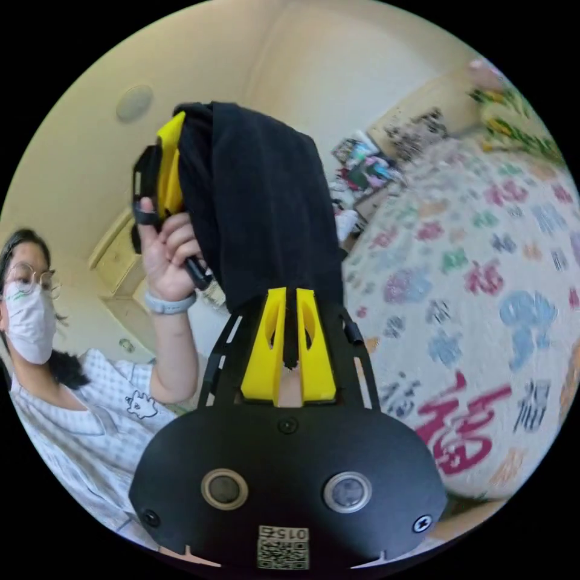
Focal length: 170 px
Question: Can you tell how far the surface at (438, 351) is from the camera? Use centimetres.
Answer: 28.9 cm

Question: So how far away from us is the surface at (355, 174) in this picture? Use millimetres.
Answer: 1727 mm

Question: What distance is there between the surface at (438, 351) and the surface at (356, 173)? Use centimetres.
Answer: 220.2 cm

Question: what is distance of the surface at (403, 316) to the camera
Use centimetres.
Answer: 44.5 cm

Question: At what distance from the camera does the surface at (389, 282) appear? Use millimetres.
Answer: 596 mm

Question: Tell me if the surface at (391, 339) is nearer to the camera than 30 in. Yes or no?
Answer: Yes

